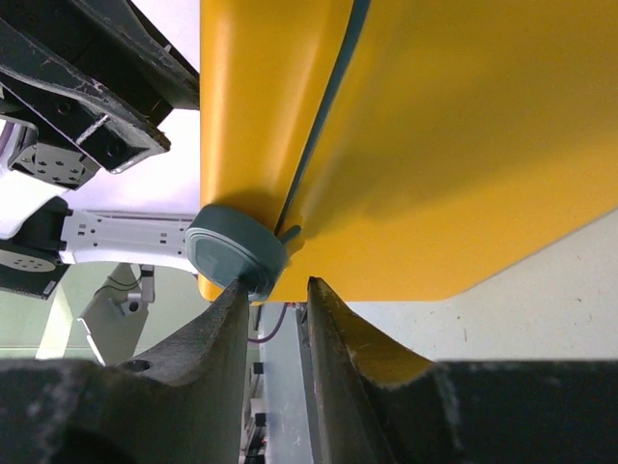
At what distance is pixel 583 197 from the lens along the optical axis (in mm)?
151

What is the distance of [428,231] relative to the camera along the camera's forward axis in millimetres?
165

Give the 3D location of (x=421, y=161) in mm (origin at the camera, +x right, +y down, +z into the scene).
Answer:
(32, -20, 122)

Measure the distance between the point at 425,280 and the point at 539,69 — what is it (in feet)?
0.446

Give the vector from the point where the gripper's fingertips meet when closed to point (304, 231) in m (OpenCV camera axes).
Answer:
(0.009, -0.018, 0.002)

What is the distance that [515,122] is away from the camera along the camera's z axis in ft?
0.364

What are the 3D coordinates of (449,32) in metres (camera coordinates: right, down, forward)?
(0.028, -0.039, 0.084)

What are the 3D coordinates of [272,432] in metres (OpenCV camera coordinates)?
(-0.075, 0.413, 0.848)

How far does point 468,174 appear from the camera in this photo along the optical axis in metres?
0.131

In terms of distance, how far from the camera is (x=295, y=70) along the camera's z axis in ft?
0.282

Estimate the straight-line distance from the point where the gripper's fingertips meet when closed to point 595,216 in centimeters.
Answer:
12.2

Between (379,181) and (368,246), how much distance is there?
0.047 m

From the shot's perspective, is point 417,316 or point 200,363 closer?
point 200,363

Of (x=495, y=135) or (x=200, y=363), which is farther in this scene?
(x=495, y=135)

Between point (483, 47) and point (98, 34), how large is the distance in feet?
0.618

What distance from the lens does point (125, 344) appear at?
101.0cm

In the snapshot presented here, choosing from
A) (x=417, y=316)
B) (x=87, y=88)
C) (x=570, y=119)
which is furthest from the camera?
(x=417, y=316)

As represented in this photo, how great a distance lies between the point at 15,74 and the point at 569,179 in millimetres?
217

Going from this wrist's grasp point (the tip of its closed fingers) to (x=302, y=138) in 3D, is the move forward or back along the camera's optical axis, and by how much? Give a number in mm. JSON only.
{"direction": "back", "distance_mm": 45}

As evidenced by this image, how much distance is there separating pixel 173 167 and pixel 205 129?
32.59 inches

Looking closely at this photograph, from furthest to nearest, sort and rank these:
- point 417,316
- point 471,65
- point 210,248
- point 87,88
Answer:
point 417,316, point 87,88, point 210,248, point 471,65

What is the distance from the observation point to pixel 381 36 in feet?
0.268

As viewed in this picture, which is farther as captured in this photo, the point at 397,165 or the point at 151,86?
the point at 151,86

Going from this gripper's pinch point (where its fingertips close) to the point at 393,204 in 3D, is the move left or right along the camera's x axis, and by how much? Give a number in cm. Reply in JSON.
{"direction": "right", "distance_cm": 3.9}

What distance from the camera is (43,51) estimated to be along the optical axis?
0.167m

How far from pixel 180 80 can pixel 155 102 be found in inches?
2.06

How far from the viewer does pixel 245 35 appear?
0.262ft
